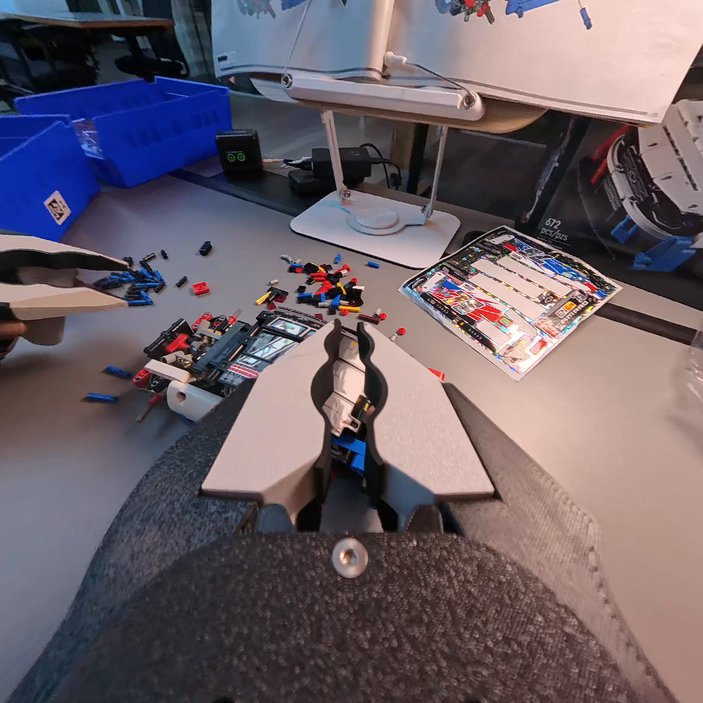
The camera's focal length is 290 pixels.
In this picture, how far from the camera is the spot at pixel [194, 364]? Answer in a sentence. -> Looking through the camera, the spot at pixel [194, 364] is about 231 millimeters away.
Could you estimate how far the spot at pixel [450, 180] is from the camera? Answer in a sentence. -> Along the camera's viewing axis, the spot at pixel [450, 180] is 2318 millimeters out.
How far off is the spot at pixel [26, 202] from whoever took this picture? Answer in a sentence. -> From the lens, the spot at pixel [26, 202] is about 351 millimeters away.
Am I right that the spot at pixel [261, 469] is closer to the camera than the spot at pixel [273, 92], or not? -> yes
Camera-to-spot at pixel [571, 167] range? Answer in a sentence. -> As far as I can tell, the spot at pixel [571, 167] is 338 millimeters from the camera.
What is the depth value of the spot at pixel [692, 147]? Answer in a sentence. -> From the lens, the spot at pixel [692, 147] is about 272 millimeters away.
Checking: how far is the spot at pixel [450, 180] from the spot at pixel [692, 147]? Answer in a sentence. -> Measured point to point, the spot at pixel [450, 180] and the spot at pixel [692, 147] are 2395 millimeters apart.
